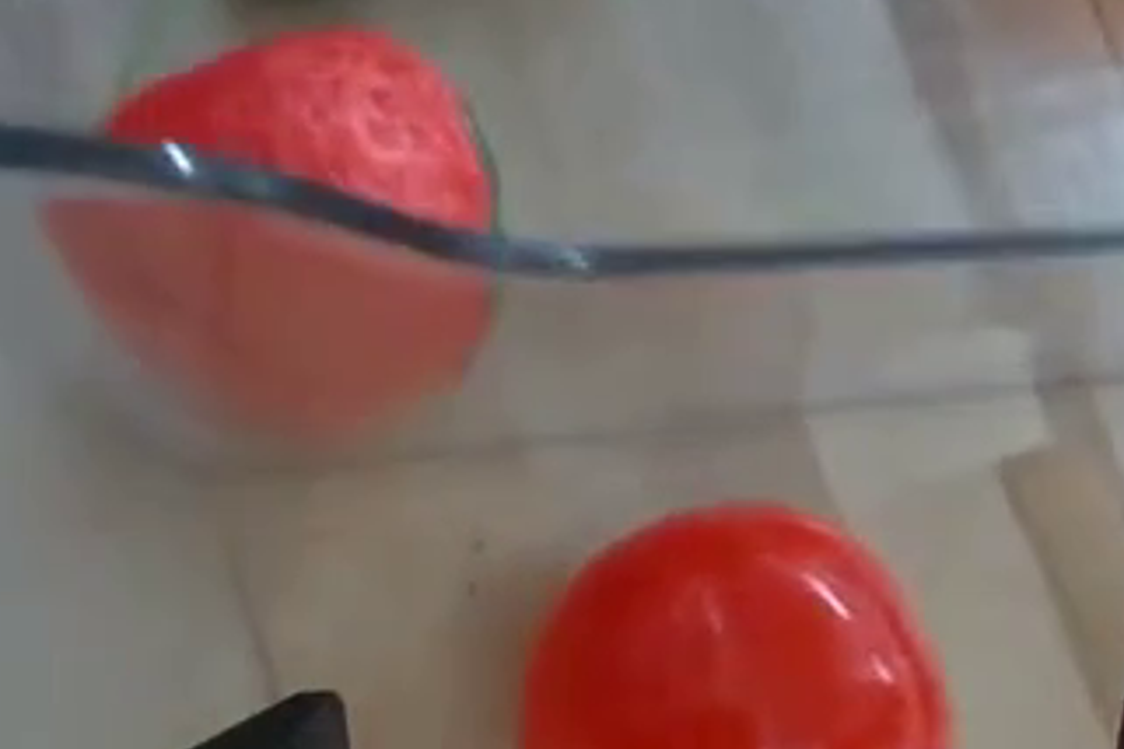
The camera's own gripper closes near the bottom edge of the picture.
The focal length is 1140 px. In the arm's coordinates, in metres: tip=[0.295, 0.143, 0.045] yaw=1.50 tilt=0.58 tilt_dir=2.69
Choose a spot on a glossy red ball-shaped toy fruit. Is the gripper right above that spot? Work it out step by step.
Glossy red ball-shaped toy fruit: at (740, 719)
Where the gripper would land: (708, 740)
Error right in the image ≈ 0.004 m
Error up in the image ≈ 0.003 m
Image right, in the arm's axes = (cos(yaw), sin(yaw)) = (cos(1.50), sin(1.50)) = (0.071, 0.997)
Image up, in the arm's axes = (-sin(yaw), cos(yaw)) = (-0.997, 0.071)
Move = error right × image right + error up × image up = 0.004 × (0.071, 0.997) + 0.003 × (-0.997, 0.071) = (-0.003, 0.004) m
Target = tip + move = (0.295, 0.143) + (-0.003, 0.004) = (0.292, 0.147) m
Length of the move = √((-0.003)² + 0.004²) = 0.005 m
Lined up (within 0.02 m)? 0.005 < 0.02, so yes
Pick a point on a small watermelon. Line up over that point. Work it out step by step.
Small watermelon: at (302, 323)
Where the gripper would land: (708, 740)
Error right in the image ≈ -0.046 m
Error up in the image ≈ 0.046 m
Image right, in the arm's axes = (cos(yaw), sin(yaw)) = (cos(1.50), sin(1.50)) = (0.071, 0.997)
Image up, in the arm's axes = (-sin(yaw), cos(yaw)) = (-0.997, 0.071)
Move = error right × image right + error up × image up = -0.046 × (0.071, 0.997) + 0.046 × (-0.997, 0.071) = (-0.049, -0.043) m
Target = tip + move = (0.295, 0.143) + (-0.049, -0.043) = (0.246, 0.100) m
Length of the move = √((-0.049)² + (-0.043)²) = 0.065 m
Lined up already (within 0.02 m)? 0.065 ≥ 0.02, so no
